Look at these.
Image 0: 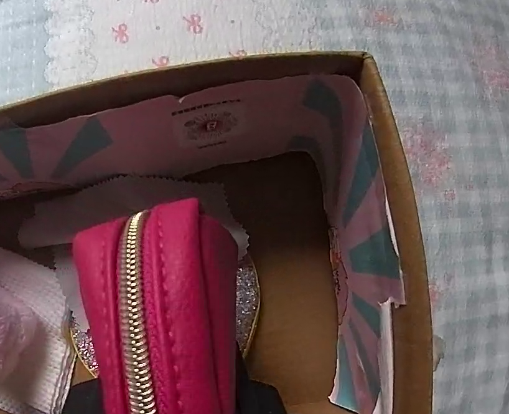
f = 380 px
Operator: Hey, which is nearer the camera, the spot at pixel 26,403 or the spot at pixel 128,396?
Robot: Going with the spot at pixel 128,396.
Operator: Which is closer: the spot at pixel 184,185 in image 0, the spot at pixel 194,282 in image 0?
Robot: The spot at pixel 194,282 in image 0, it seems.
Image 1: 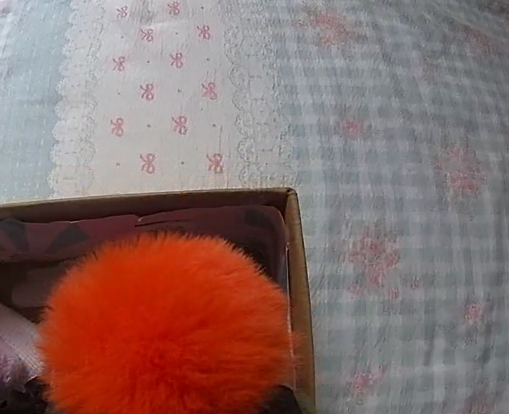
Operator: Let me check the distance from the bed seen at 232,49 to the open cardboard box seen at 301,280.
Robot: About 0.217 m, straight-line.
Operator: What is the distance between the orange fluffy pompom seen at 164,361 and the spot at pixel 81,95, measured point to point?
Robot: My estimate is 0.272 m.
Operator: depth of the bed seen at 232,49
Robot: The depth is 0.296 m.
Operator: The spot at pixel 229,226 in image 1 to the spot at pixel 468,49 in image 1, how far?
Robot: The distance is about 0.310 m.
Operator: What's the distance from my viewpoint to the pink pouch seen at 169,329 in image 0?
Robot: 0.077 m, roughly.
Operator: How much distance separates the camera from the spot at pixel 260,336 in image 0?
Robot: Somewhere near 0.198 m.
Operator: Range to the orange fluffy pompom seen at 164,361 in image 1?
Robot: Somewhere near 0.071 m.
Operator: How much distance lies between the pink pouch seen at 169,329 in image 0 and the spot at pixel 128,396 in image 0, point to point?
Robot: Roughly 0.018 m.
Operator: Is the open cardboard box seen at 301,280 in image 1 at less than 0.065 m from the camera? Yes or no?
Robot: No.
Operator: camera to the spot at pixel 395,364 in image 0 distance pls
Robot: That's 0.120 m.
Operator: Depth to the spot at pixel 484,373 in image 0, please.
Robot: Its depth is about 0.203 m.
